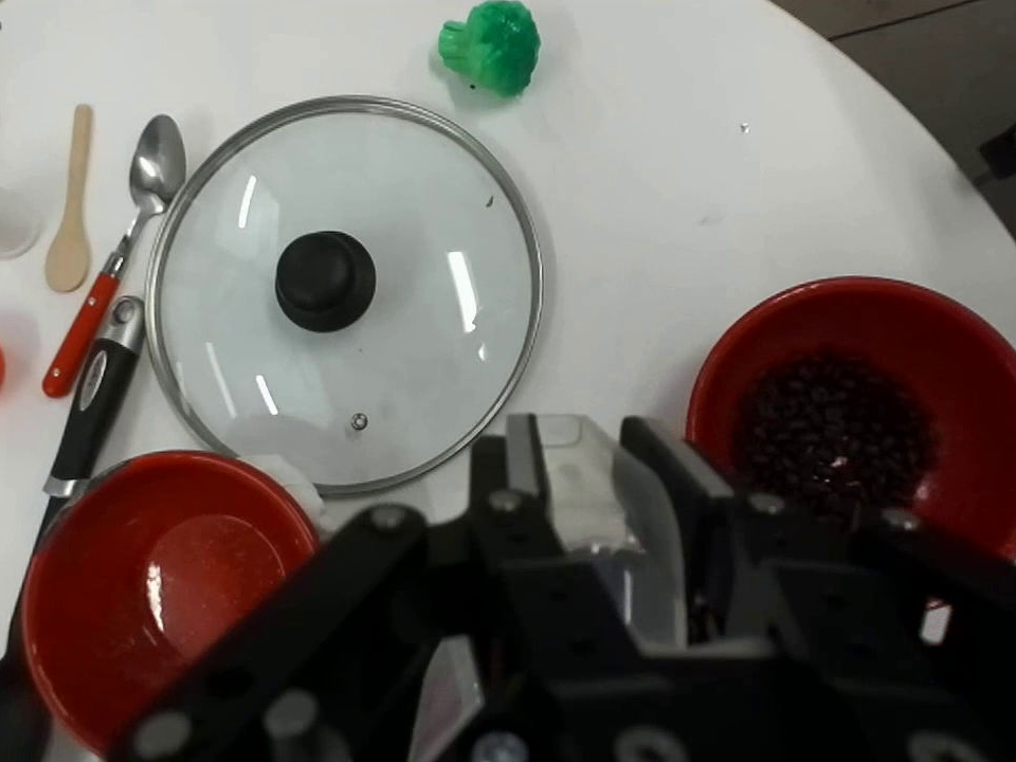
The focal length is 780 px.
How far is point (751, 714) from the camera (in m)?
0.09
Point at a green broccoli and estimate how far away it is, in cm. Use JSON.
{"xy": [487, 46], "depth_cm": 43.9}
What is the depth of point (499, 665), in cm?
10.5
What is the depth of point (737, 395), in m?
0.40
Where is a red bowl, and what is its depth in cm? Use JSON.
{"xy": [177, 543], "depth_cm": 45.9}
